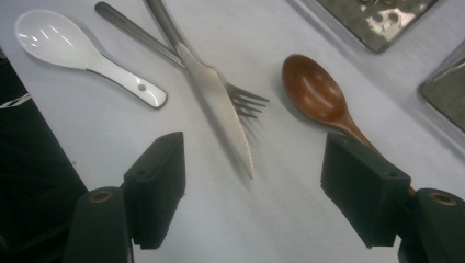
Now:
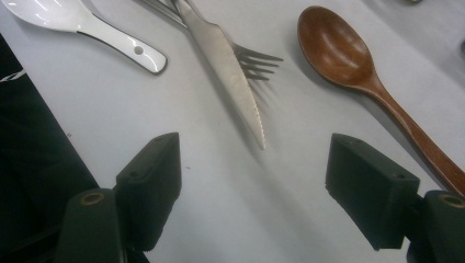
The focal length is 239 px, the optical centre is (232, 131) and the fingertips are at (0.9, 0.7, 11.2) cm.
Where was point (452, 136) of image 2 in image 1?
[413, 166]
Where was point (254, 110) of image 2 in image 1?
[245, 143]
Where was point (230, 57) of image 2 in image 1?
[224, 96]
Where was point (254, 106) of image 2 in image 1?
[245, 140]
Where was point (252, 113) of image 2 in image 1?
[243, 146]
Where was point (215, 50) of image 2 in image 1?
[210, 89]
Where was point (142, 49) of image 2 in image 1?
[145, 87]
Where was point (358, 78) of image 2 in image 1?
[333, 116]
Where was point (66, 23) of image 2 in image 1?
[76, 61]
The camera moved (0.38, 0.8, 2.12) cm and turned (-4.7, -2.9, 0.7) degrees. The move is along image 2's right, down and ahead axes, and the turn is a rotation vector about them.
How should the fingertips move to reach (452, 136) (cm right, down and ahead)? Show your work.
Match in image 1: (413, 166)
Lens distortion: small
Corrected for the turn = (413, 166) rotated by (4.7, 2.9, -0.7) degrees = (431, 145)
Disparity in x = 431 - 452 = -21 px
Pixels from centre = 431 - 232 = 199 px
Depth = (focal length * move right - pixels from centre * move ahead) / disparity = (239 * 0.38 - 199 * 2.12) / (-21) = (90.82 - 421.88) / (-21) = -331.06 / (-21) = 15.8 cm
Right of the camera: about 14.7 cm
Down from the camera: about 0.3 cm
From the fingertips = (right, down, depth) - fingertips = (14.7, 0.3, 15.8) - (0.9, 0.7, 11.2) = (13.8, -0.4, 4.6) cm
Between the fingers? no
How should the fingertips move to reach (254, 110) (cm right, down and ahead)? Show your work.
Match in image 1: (245, 143)
Lens distortion: small
Corrected for the turn = (245, 143) rotated by (4.7, 2.9, -0.7) degrees = (257, 123)
Disparity in y = 123 - 110 = 13 px
Pixels from centre = 123 - 131 = -8 px
Depth = (focal length * move down - pixels from centre * move ahead) / disparity = (239 * 0.8 - (-8) * 2.12) / 13 = (191.2 - (-16.96)) / 13 = 208.16 / 13 = 16.0 cm
Right of the camera = (x - centre x) * depth / focal length = (254 - 232) * 16.0 / 239 = 1.5 cm
Down from the camera = (y - centre y) * depth / focal length = (110 - 131) * 16.0 / 239 = -1.4 cm
From the fingertips = (right, down, depth) - fingertips = (1.5, -1.4, 16.0) - (0.9, 0.7, 11.2) = (0.6, -2.1, 4.8) cm
Between the fingers? no
